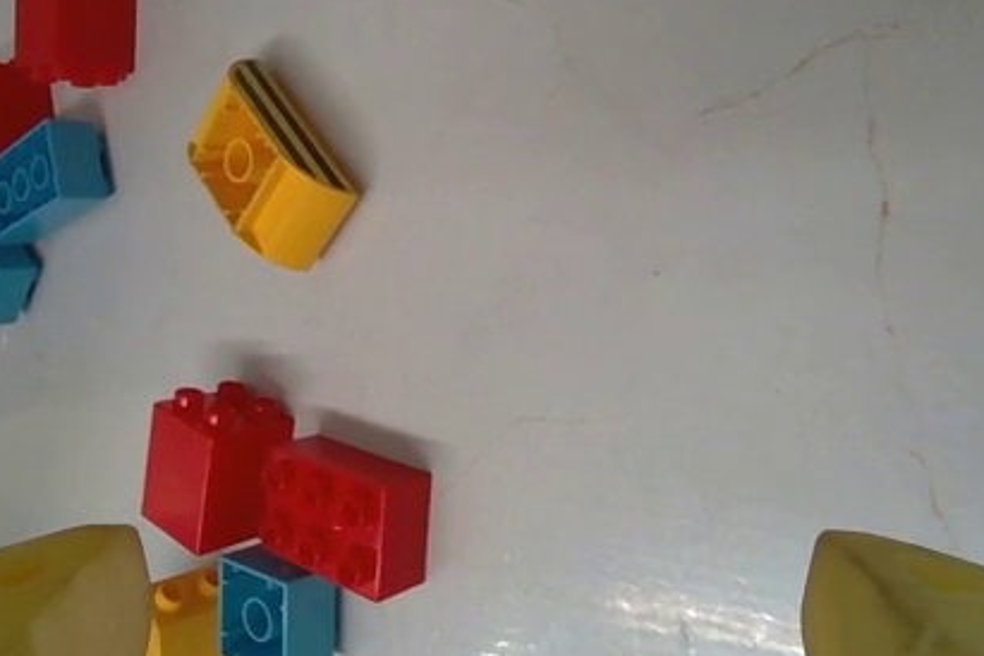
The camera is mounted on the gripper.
<question>To approach the striped yellow lego at <281, 190>, should a gripper at the image's centre head right or left in the picture?</question>
<answer>left</answer>
<question>With scissors working up from the picture's bottom, which of the striped yellow lego at <281, 190> or the blue lego at <274, 604> do they reach first?</question>
<answer>the blue lego</answer>
